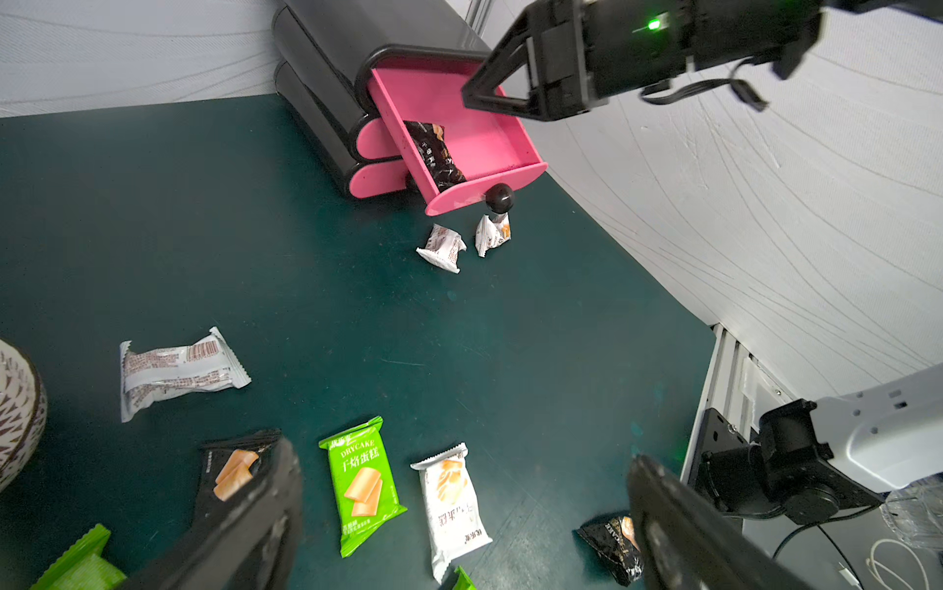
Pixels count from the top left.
- end effector tip to the green cookie seen at 362,486 distance: 20.7 centimeters
- lateral correction for the white cookie seen at 451,506: Left
- the white cookie seen at 451,506 camera depth: 27.4 centimeters
- Aim at the white cookie seen at 451,506 image vertical direction: Down
